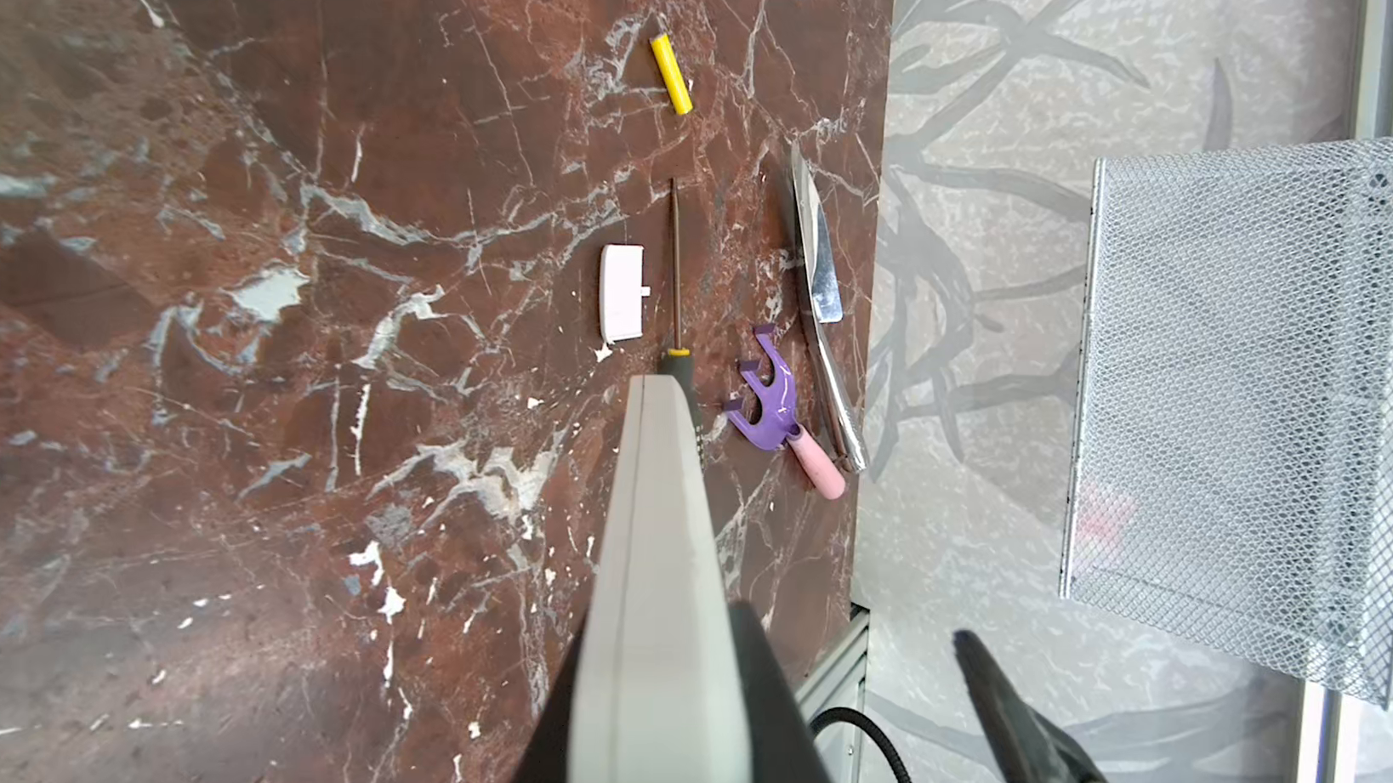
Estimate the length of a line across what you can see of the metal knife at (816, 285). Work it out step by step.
True size ~ 28.5 cm
Opposite edges: (793, 149), (849, 472)
Size in the image = sqrt((849 - 793)**2 + (472 - 149)**2) = 328 px
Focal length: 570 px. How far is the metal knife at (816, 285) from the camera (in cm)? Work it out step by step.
Distance = focal length * true size / size in the image = 570 * 28.5 / 328 = 49.5 cm
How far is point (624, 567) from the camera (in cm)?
7.3
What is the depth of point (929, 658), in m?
0.64
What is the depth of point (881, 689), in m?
0.68
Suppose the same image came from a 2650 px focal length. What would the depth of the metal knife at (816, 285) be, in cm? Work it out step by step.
Distance = focal length * true size / size in the image = 2650 * 28.5 / 328 = 230.3 cm
